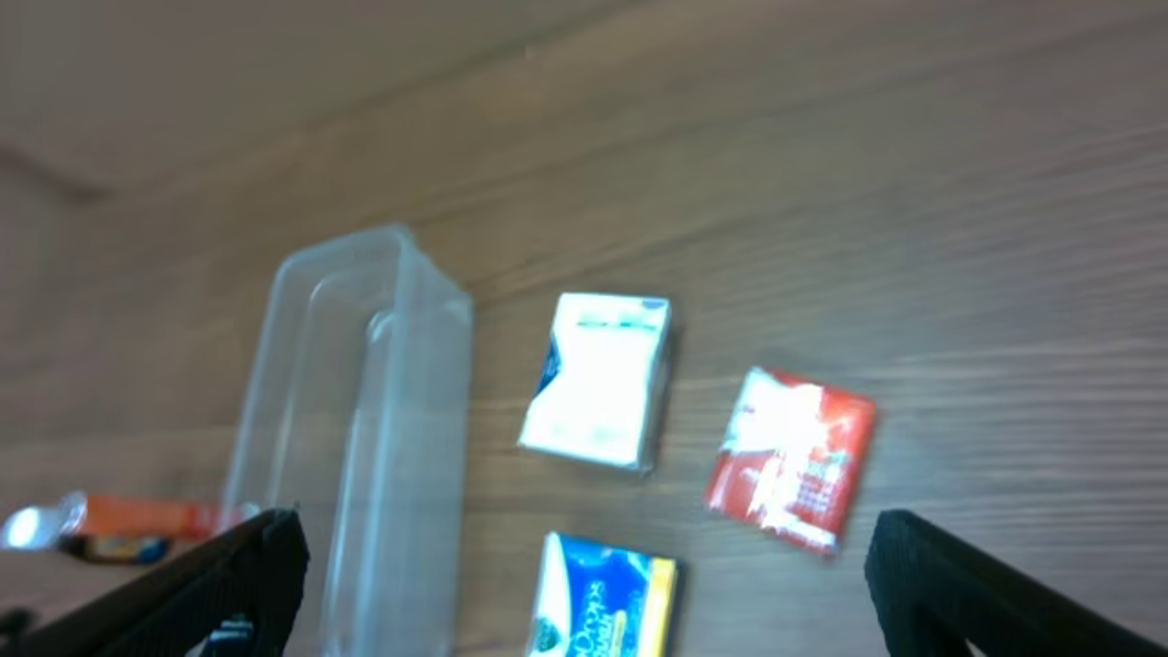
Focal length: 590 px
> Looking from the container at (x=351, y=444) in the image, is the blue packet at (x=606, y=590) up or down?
Down
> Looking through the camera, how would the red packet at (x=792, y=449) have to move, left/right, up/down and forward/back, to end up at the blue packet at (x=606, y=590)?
4.1 in left, 3.3 in down and 0.4 in forward
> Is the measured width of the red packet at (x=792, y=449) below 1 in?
No
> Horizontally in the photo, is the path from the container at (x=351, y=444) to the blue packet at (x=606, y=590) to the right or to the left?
Right
